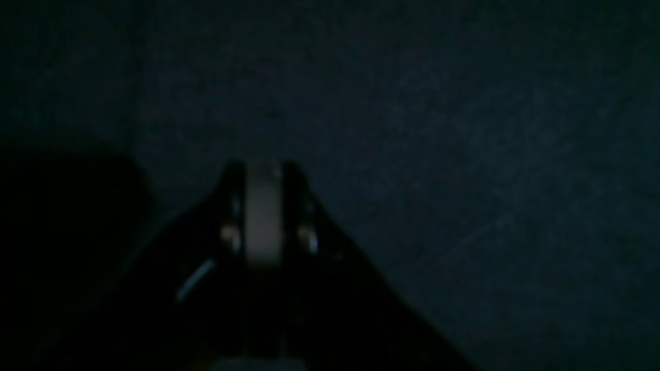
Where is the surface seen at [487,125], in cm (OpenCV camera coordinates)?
(4.8, -1.8, 15.7)

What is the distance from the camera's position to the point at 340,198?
147 mm

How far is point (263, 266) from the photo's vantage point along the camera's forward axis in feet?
0.290

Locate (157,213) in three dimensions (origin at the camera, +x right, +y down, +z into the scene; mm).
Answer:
(-52, 8, 133)

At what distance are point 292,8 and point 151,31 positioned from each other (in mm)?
41

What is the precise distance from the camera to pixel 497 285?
0.531ft

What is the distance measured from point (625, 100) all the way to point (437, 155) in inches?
2.57

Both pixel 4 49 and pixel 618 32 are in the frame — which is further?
pixel 618 32

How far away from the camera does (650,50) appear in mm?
169

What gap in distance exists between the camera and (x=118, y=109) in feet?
0.423

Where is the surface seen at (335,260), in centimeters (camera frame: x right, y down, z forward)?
(0.1, 1.2, 7.8)

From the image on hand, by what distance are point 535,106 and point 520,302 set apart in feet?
0.210

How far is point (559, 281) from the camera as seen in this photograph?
0.166 m

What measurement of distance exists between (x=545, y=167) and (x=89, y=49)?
0.145 meters

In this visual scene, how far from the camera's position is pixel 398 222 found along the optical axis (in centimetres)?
15.2

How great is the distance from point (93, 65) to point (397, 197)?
3.89 inches

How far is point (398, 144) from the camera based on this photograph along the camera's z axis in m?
0.150

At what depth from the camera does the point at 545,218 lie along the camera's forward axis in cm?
16.4

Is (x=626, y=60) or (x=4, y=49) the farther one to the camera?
(x=626, y=60)

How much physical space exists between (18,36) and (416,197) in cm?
12.6
